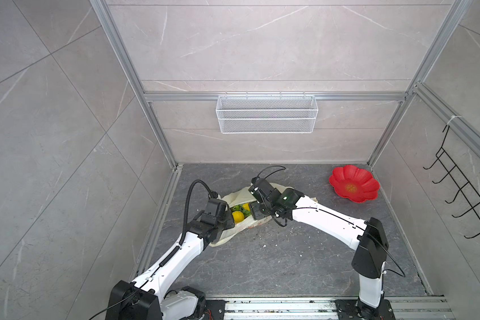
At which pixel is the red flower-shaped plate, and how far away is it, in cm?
(352, 182), 114.5 cm
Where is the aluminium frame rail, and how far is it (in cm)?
(118, 43), 76.6 cm
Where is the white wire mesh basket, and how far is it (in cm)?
(233, 117), 95.5 cm
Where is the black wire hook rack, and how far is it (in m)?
(461, 183), 0.722 m
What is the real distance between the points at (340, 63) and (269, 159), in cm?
60.1
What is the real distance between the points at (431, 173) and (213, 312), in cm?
101.0
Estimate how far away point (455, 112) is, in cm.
73.2
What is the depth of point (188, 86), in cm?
91.4
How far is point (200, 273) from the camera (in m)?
0.837
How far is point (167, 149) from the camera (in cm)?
115.7
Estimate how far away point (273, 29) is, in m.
0.748
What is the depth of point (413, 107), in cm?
95.0
